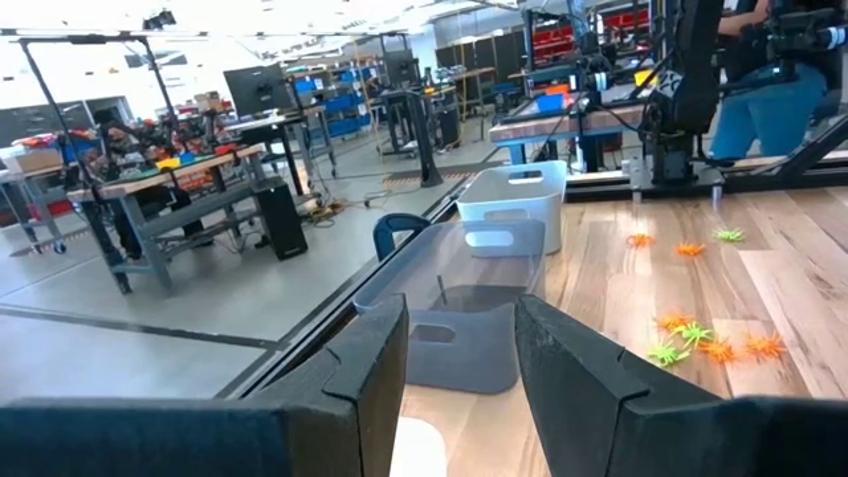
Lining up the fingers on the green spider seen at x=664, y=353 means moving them 18.4 centimeters to the right and 14.9 centimeters down.
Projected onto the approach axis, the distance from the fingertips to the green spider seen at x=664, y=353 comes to 20.2 centimeters.
